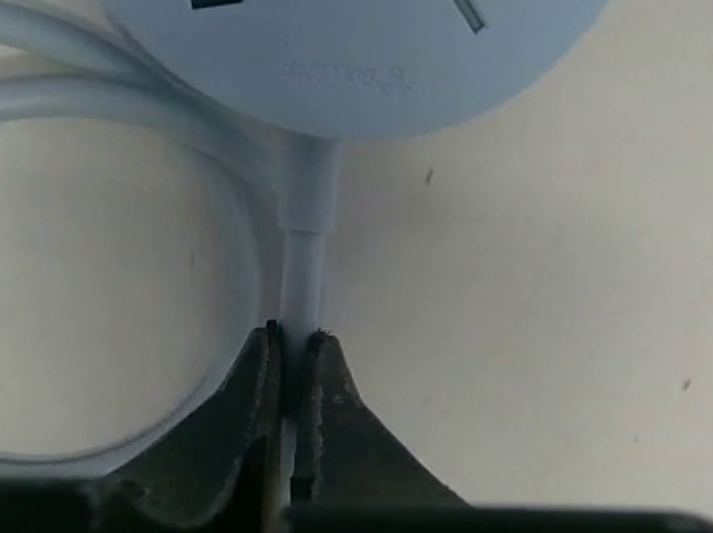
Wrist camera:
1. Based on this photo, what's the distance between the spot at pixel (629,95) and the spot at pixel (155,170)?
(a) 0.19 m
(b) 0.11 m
(b)
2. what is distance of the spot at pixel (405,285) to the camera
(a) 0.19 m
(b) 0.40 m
(a)
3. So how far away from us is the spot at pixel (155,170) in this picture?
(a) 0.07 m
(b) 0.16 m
(b)
